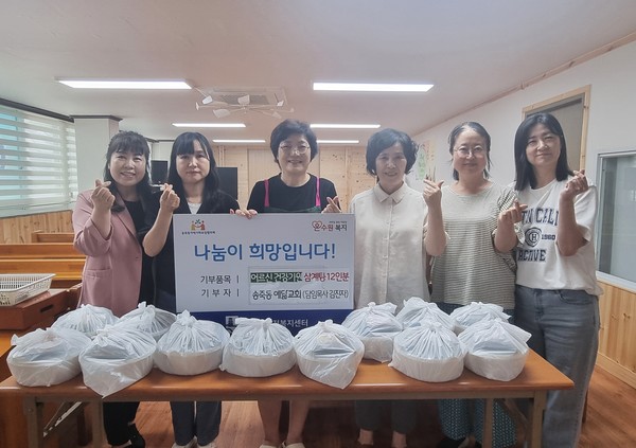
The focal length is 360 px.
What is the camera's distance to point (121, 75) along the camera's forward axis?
11.7ft

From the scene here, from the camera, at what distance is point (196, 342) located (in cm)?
114

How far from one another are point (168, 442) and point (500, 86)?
4403mm

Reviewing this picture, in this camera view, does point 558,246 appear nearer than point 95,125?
Yes

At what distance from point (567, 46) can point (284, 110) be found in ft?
11.2

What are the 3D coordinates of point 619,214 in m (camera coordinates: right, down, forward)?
(2.39, -0.08, 2.86)

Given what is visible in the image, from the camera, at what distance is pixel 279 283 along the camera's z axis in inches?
54.7

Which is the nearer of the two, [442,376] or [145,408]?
[442,376]

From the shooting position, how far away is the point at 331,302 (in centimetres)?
141

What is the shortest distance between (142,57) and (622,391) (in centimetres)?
453

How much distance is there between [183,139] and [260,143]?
866cm

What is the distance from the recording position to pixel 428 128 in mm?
7059

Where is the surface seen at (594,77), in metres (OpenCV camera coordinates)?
(2.27, -1.20, 2.95)

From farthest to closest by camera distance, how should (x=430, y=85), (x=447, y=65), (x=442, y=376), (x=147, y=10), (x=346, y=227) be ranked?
(x=430, y=85) > (x=447, y=65) > (x=147, y=10) > (x=346, y=227) > (x=442, y=376)

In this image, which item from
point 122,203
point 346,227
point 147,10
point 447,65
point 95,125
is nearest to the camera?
point 346,227

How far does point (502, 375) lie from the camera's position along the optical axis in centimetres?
111

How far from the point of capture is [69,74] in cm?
357

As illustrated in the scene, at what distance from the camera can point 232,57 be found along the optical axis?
9.89ft

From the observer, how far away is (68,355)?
3.61 feet

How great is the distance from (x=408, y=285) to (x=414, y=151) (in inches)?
24.4

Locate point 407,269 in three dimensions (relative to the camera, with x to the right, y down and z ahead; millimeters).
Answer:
(397, 202, 1594)

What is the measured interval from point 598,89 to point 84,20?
3850mm

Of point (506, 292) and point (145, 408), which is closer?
point (506, 292)
